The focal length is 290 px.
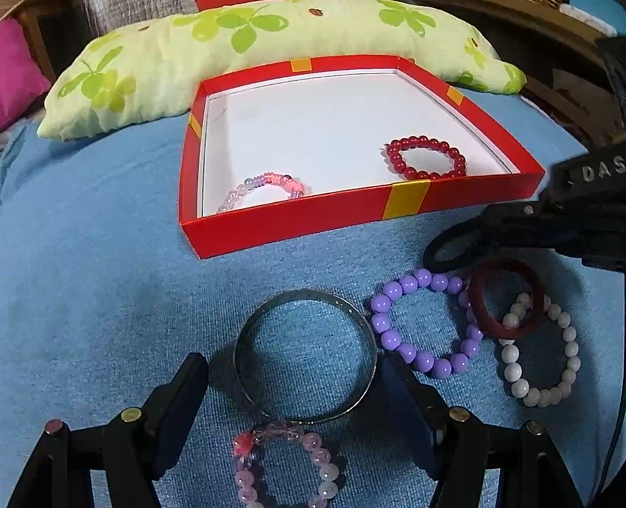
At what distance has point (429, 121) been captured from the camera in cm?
24.7

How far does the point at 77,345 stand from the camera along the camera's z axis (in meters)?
0.121

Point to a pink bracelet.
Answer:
(274, 181)

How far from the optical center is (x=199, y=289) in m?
0.145

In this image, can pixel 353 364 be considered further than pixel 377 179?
No

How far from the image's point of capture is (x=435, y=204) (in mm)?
170

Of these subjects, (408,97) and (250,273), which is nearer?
(250,273)

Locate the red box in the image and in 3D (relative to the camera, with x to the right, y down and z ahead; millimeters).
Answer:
(293,228), at (-11, -14, 158)

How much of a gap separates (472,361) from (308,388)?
7.9cm

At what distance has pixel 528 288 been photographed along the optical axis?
0.139 m

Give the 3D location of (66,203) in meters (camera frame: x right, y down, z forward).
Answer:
(-0.252, -0.061, 0.213)

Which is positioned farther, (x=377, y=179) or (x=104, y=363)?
(x=377, y=179)

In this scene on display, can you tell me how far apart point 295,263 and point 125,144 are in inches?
11.02

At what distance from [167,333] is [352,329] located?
0.304ft

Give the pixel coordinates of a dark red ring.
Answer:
(480,310)

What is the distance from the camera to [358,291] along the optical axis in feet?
0.465

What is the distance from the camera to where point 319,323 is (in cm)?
13.2

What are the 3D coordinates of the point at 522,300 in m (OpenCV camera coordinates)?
(0.116, 0.022, 0.126)

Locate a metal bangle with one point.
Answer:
(246, 331)

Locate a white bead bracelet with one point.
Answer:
[569, 350]

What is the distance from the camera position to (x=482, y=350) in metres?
0.119

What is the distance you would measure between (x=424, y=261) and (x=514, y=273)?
2.52 inches

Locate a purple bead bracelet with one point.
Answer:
(426, 284)
